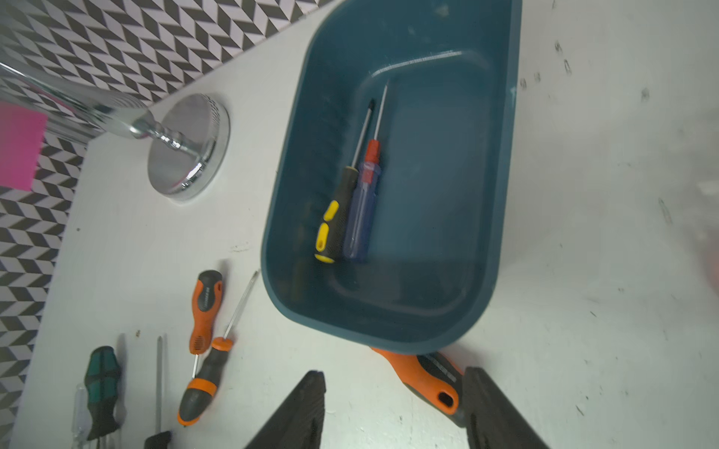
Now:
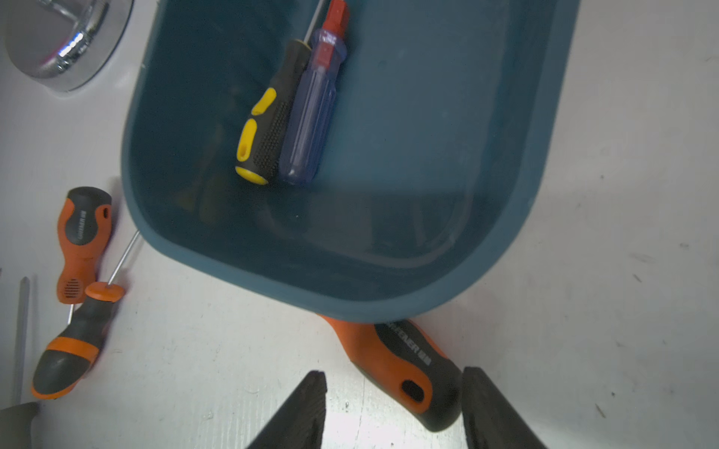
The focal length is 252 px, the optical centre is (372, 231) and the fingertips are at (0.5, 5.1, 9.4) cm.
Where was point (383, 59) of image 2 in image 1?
[406, 172]
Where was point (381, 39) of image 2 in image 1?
[403, 159]
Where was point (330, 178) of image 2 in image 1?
[376, 255]
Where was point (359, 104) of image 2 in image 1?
[392, 203]
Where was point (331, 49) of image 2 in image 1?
[371, 172]
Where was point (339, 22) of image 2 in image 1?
[375, 154]
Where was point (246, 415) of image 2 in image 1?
[328, 431]
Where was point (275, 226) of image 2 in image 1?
[340, 290]
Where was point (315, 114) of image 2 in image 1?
[364, 214]
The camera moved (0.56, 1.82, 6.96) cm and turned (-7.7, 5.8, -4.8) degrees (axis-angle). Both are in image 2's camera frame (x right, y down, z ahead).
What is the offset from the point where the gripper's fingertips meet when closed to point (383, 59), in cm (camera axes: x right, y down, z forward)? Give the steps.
Match in image 1: (406, 172)
Lens distortion: small
Corrected for the turn = (406, 172) rotated by (7.7, -5.8, 4.8) degrees = (388, 138)
Shift in y = 138 - 59 = 79 px
Pixels from centre = 138 - 231 = -93 px
Depth = (focal length * move down - pixels from centre * move ahead) / shift = (252 * 1.82 - (-93) * 6.96) / 79 = (458.64 - (-647.28)) / 79 = 1105.92 / 79 = 14.0 cm
Right of the camera: about 0.6 cm
Down from the camera: about -8.9 cm
Offset = (right, down, depth) - fingertips = (0.6, -8.9, 14.0) - (0.5, 5.1, 9.4) = (0.1, -14.0, 4.6) cm
Between the fingers? no
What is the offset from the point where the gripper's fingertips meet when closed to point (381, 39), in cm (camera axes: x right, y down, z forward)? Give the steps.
Match in image 1: (403, 159)
Lens distortion: small
Corrected for the turn = (403, 159) rotated by (7.7, -5.8, 4.8) degrees = (386, 123)
Shift in y = 123 - 39 = 84 px
Pixels from centre = 123 - 231 = -108 px
Depth = (focal length * move down - pixels from centre * move ahead) / shift = (252 * 1.82 - (-108) * 6.96) / 84 = (458.64 - (-751.68)) / 84 = 1210.32 / 84 = 14.4 cm
Right of the camera: about 0.5 cm
Down from the camera: about -10.3 cm
Offset = (right, down, depth) - fingertips = (0.5, -10.3, 14.4) - (0.5, 5.1, 9.4) = (0.0, -15.4, 5.0) cm
Between the fingers? no
